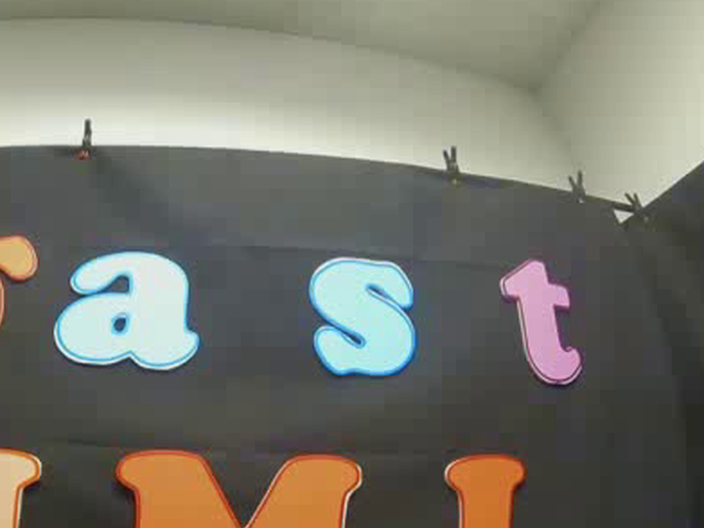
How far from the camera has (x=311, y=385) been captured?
33.71 inches

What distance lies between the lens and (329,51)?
2.481m

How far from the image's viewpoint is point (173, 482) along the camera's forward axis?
69.1cm

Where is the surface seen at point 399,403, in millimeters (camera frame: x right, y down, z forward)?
(82, 238, 880)

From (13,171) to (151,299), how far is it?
0.439 m

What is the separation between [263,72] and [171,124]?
0.516 metres

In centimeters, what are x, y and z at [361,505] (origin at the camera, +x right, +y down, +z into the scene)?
(3.5, 37.9, 75.7)

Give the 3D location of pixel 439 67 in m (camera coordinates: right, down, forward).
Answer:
(0.503, -1.076, 2.667)

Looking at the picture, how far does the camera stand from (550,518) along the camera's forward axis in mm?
841

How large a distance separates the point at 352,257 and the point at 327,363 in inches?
9.51

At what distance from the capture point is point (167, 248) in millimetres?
939

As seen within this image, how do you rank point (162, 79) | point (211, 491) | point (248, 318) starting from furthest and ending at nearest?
point (162, 79) > point (248, 318) > point (211, 491)

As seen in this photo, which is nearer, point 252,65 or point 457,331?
point 457,331

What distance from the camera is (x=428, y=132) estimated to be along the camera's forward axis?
2413 mm

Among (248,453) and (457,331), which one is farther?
(457,331)

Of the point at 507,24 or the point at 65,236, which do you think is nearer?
the point at 65,236

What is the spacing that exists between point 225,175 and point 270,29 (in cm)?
170.4

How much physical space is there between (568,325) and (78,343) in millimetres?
892

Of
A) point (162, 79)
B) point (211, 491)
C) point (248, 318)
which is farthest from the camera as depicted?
point (162, 79)

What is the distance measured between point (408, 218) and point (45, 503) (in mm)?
866

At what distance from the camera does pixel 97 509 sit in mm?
637

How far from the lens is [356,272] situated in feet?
3.338

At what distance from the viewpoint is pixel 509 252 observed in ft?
3.790
